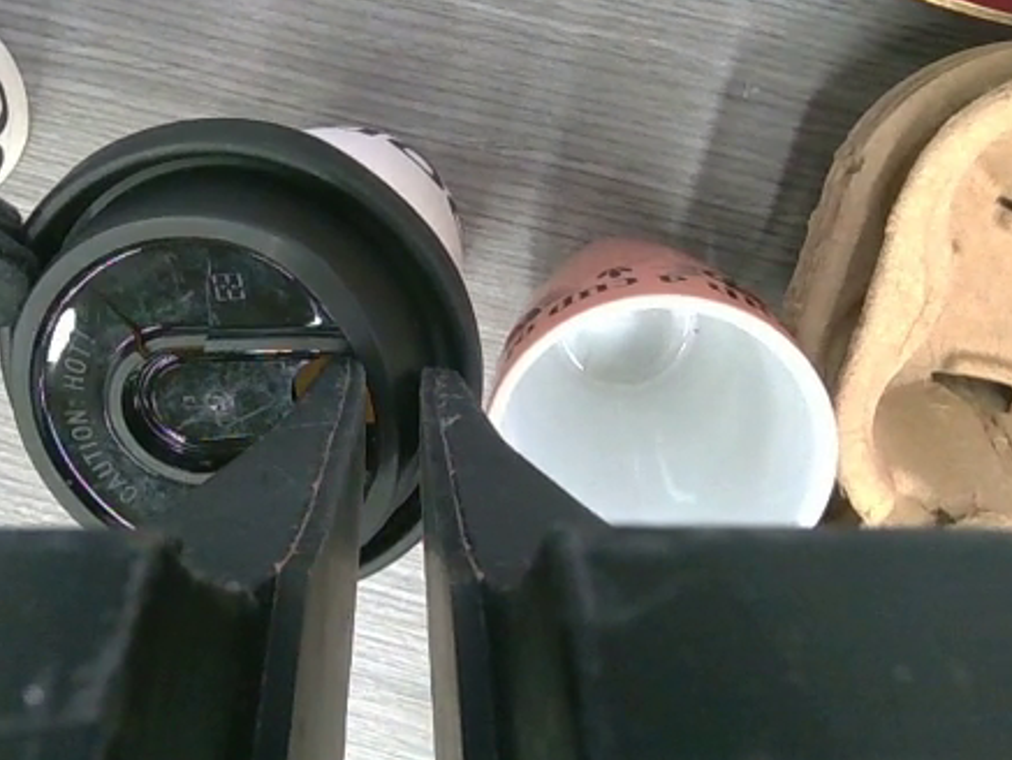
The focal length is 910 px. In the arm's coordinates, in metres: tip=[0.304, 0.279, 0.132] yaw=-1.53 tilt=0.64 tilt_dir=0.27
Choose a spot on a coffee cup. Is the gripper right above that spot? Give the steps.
Coffee cup: at (658, 390)
Spot straight below the gripper: (389, 393)
Gap right in the image ≈ 0.057 m
Gap up in the image ≈ -0.035 m
Image right, in the arm's axes = (cos(yaw), sin(yaw)) = (cos(-1.53), sin(-1.53)) = (0.041, -0.999)
Image up, in the arm's axes = (-sin(yaw), cos(yaw)) = (0.999, 0.041)
Move = gap right × image right + gap up × image up = 0.057 × (0.041, -0.999) + (-0.035) × (0.999, 0.041) = (-0.033, -0.058) m
Goal = tip + move = (0.304, 0.279) + (-0.033, -0.058) = (0.271, 0.221) m
Distance to move = √((-0.033)² + (-0.058)²) = 0.067 m
Lined up (within 0.02 m)? 0.067 ≥ 0.02, so no
